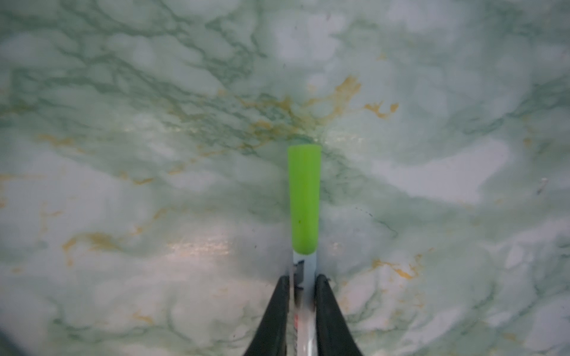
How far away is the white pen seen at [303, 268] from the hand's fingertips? 0.7 inches
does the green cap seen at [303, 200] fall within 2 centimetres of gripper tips no
